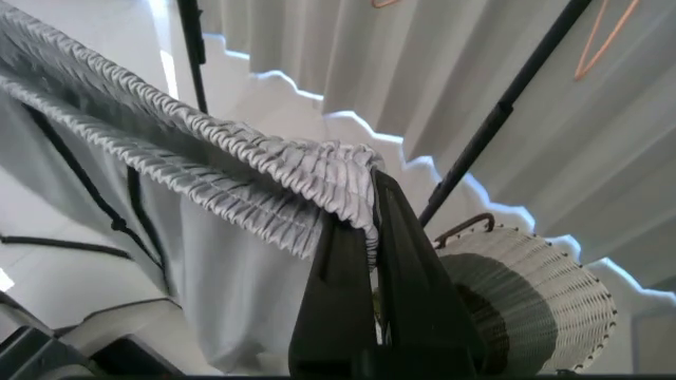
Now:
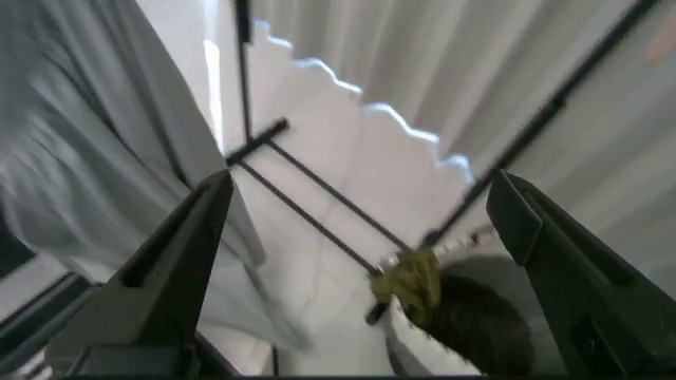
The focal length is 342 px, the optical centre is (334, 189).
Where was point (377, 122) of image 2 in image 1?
[342, 129]
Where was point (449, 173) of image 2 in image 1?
[416, 173]
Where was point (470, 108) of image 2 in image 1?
[429, 110]
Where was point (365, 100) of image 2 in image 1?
[328, 108]
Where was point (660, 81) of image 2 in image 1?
[599, 77]
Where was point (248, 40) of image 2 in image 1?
[202, 61]
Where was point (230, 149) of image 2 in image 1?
hidden
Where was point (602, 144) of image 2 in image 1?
[554, 137]
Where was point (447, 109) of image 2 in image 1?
[408, 112]
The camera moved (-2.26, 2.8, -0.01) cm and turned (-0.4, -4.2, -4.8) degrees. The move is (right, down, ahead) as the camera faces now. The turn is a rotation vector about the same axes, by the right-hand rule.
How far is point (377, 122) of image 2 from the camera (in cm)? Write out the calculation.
In image 1: (342, 129)
Lens distortion: small
Corrected for the turn = (342, 129) rotated by (0.4, 4.2, 4.8) degrees = (372, 128)
Parallax in y = 128 - 122 = 6 px, too small to triangulate
Estimated depth ≈ 147.8 cm
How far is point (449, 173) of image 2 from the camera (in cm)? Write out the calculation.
In image 1: (416, 173)
Lens distortion: small
Corrected for the turn = (416, 173) rotated by (0.4, 4.2, 4.8) degrees = (444, 178)
Parallax in x = 444 - 449 = -5 px, too small to triangulate
Estimated depth ≈ 138.8 cm
